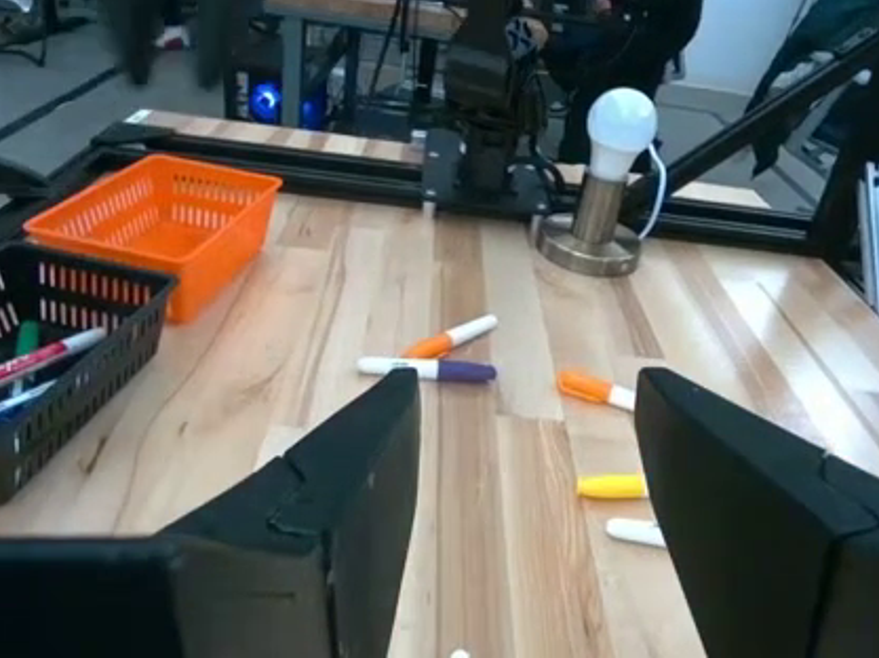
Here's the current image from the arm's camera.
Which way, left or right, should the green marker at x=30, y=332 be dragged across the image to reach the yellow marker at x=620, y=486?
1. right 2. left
1
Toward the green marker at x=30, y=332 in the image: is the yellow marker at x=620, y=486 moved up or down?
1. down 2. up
2
